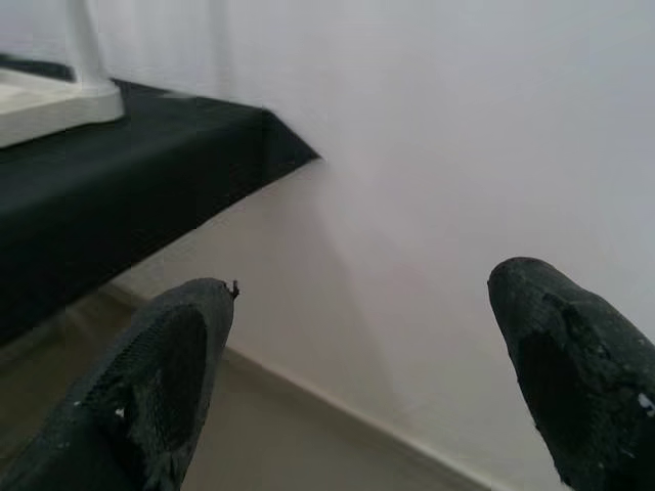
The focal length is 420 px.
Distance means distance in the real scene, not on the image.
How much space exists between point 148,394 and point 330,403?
89.3 centimetres

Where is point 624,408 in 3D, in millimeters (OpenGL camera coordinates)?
(43, -24, -59)

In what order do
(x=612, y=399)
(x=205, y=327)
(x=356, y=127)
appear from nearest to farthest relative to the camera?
(x=612, y=399), (x=205, y=327), (x=356, y=127)

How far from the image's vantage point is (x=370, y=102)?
1.696ft

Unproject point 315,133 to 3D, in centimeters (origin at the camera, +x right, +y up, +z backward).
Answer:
(-1.7, 14.8, -57.3)

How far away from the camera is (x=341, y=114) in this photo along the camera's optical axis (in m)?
0.542

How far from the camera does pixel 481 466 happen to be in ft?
2.548

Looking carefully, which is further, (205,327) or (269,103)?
(269,103)

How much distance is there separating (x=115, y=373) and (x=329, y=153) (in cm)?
53.7

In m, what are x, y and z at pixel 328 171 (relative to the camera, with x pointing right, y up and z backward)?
(0.000, 0.099, -0.594)

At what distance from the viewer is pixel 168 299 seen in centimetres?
8.2

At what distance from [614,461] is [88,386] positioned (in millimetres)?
79

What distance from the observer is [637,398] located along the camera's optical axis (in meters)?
0.058

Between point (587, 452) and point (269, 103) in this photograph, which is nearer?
point (587, 452)

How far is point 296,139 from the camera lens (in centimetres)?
56.2

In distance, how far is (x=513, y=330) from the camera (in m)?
0.087

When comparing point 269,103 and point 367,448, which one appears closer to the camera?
point 269,103

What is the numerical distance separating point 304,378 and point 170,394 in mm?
856

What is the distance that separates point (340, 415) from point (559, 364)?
0.880 meters

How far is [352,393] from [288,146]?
52.5 cm

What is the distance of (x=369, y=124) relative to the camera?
0.531 metres

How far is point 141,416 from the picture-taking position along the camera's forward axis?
0.206 feet

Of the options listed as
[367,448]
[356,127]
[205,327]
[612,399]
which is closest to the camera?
[612,399]
